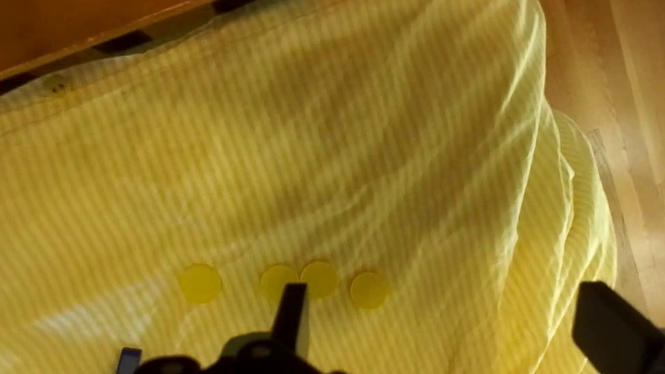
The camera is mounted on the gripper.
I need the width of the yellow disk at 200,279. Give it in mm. 32 millimeters
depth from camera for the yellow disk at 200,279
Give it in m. 0.403 meters
